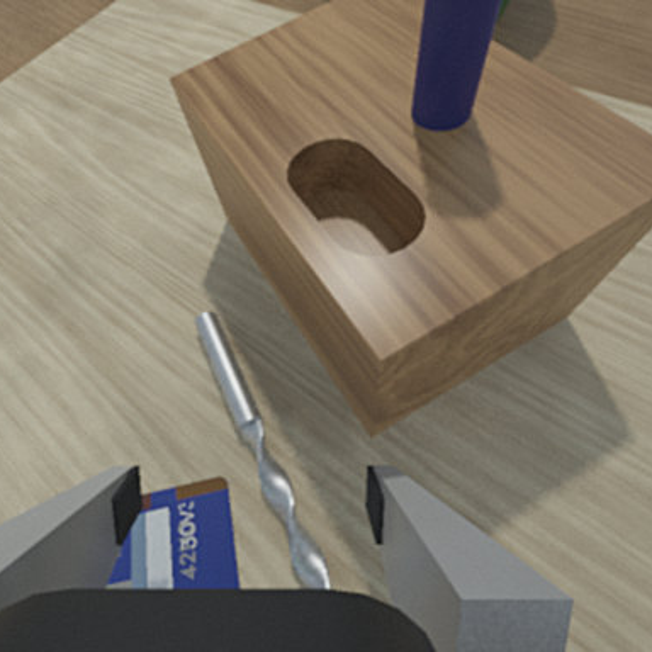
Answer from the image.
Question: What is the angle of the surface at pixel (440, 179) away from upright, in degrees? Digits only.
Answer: 90

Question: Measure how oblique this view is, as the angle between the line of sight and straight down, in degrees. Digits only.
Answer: 27

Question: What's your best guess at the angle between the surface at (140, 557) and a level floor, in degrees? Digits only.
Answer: 0

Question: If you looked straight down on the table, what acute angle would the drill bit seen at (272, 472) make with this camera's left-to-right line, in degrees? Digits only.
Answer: 62

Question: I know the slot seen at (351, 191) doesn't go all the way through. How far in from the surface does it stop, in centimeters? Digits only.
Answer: 2

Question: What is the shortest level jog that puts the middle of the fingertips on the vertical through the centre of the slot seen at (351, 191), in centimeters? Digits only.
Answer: 7

